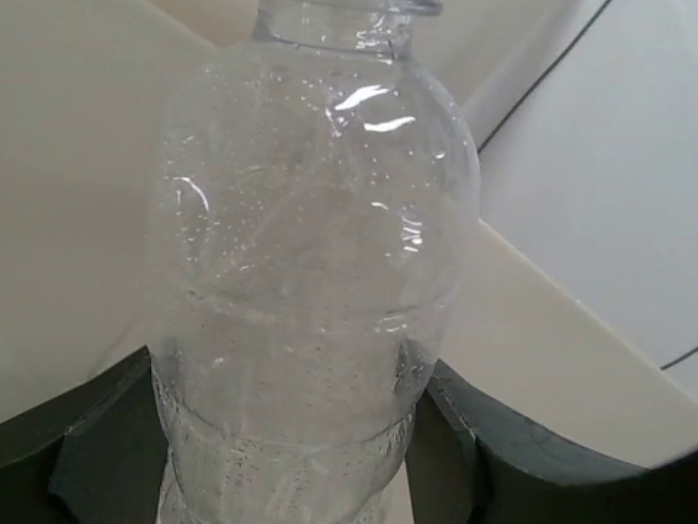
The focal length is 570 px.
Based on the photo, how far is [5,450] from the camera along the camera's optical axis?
0.237 ft

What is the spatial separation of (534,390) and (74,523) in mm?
582

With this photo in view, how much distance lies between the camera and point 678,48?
87.3 centimetres

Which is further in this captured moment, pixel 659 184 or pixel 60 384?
pixel 659 184

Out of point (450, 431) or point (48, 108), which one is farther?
point (48, 108)

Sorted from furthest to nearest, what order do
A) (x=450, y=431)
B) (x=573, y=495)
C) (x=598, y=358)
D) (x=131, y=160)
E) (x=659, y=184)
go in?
(x=659, y=184) > (x=598, y=358) > (x=131, y=160) > (x=450, y=431) > (x=573, y=495)

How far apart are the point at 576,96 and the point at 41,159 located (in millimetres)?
788

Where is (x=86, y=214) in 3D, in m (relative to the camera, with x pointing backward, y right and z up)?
(-0.513, -0.243, 0.044)

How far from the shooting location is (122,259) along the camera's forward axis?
60.4cm

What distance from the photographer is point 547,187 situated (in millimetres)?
990

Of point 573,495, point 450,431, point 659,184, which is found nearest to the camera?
point 573,495

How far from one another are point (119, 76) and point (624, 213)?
2.762 feet

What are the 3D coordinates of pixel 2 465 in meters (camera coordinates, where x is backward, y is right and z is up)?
(-0.064, -0.042, -0.024)

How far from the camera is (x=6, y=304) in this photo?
507 millimetres

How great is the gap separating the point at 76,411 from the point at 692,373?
4.391 ft

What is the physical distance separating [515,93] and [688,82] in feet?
0.798

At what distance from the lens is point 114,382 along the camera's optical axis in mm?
106

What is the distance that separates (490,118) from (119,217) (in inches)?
25.25

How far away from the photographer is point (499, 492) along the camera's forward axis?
0.228ft

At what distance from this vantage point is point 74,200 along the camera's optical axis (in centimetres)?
48.8

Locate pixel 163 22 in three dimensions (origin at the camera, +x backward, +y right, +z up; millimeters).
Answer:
(-474, -155, 200)

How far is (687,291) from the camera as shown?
1047 millimetres
